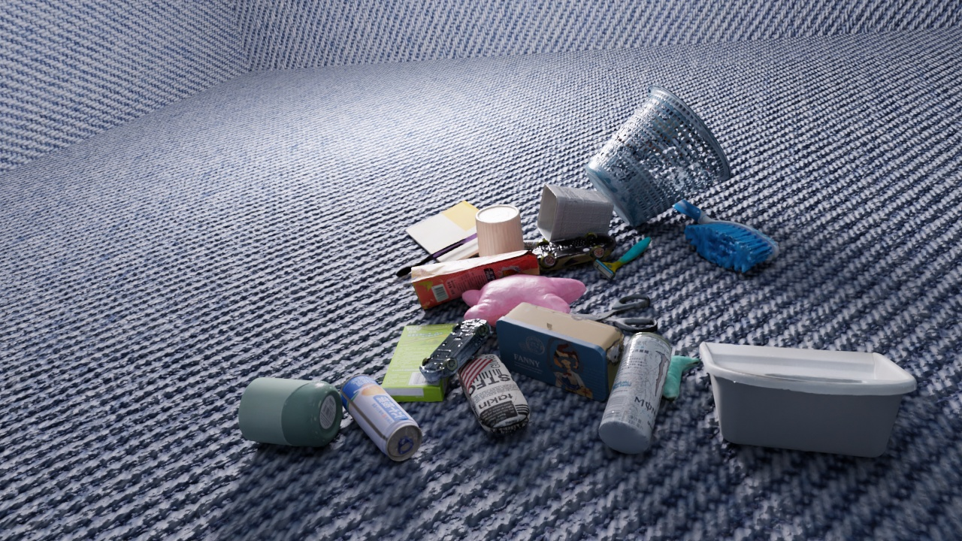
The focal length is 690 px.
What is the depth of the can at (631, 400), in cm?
82.2
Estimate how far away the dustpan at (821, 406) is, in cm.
78.8
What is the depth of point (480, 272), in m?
1.093
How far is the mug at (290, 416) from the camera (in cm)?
88.6
